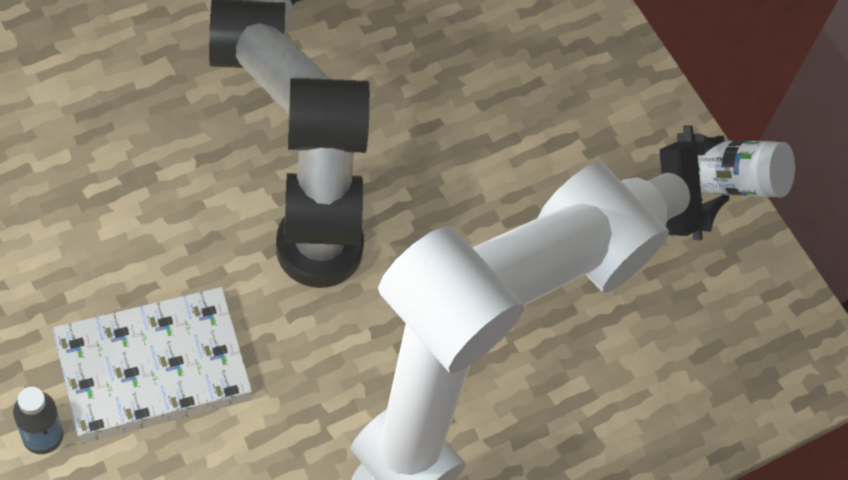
Q: In terms of distance to the camera, which is greater: the book near (151,365) or the spot at pixel (418,325)?
[A] the book near (151,365)
[B] the spot at pixel (418,325)
A: A
Q: How far does the camera sit from the bottle near (38,421)?
[A] 14.56 m
[B] 7.35 m
[C] 3.71 m
[D] 1.87 m
A: D
Q: Please give distance of the book near (151,365) from the spot at pixel (574,131).
[A] 0.33 m
[B] 2.90 m
[C] 1.41 m
[D] 0.69 m
A: D
Q: Let me know the depth of the spot at pixel (28,446).
[A] 1.93 m
[B] 3.17 m
A: A
